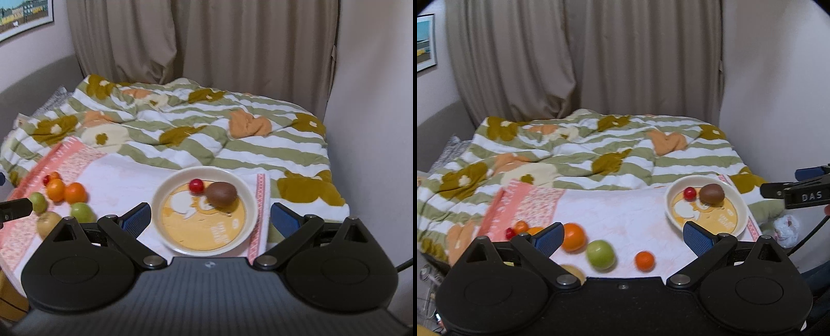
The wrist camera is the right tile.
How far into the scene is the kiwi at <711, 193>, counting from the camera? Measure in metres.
around 0.414 m
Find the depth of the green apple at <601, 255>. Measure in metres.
around 0.305 m
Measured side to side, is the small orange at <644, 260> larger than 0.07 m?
no
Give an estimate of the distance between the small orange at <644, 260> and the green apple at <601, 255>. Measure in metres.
around 0.074 m
